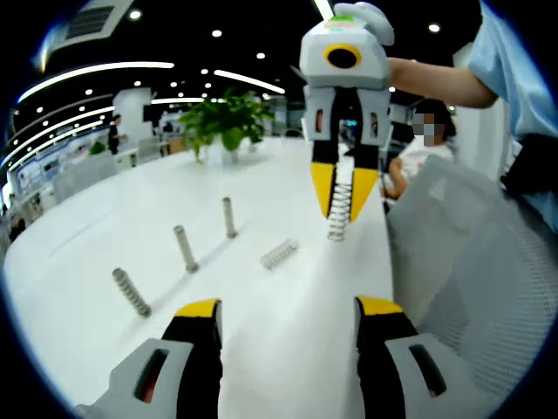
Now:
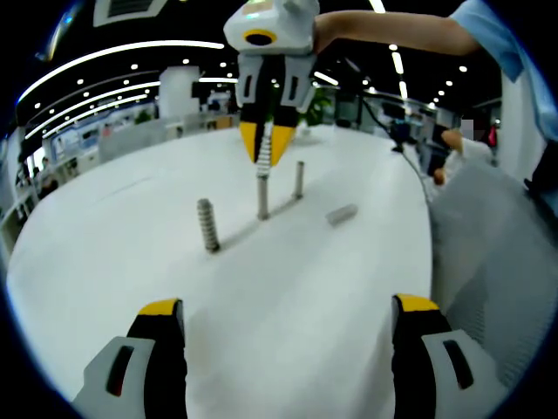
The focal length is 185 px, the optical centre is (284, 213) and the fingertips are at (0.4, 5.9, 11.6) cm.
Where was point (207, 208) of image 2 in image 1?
[123, 277]
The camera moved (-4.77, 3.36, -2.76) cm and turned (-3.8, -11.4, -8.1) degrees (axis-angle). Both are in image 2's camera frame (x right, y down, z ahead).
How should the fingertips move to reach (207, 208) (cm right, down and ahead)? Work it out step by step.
Same point in image 1: (123, 277)
Lens distortion: too large to triangulate
Depth ~ 15.8 cm
Right of the camera ~ -6.9 cm
Down from the camera ~ -0.5 cm
From the fingertips = (right, down, depth) - fingertips = (-6.9, -0.5, 15.8) - (0.4, 5.9, 11.6) = (-7.3, -6.4, 4.2) cm
Between the fingers? no
